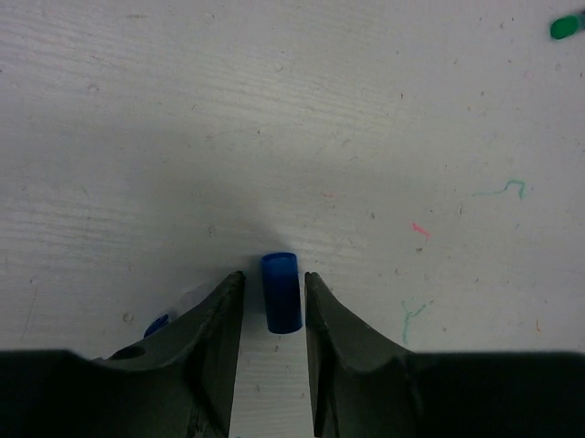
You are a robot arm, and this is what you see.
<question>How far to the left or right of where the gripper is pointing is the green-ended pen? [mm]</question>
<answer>136 millimetres to the right</answer>
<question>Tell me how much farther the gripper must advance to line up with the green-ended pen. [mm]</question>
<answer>99 millimetres</answer>
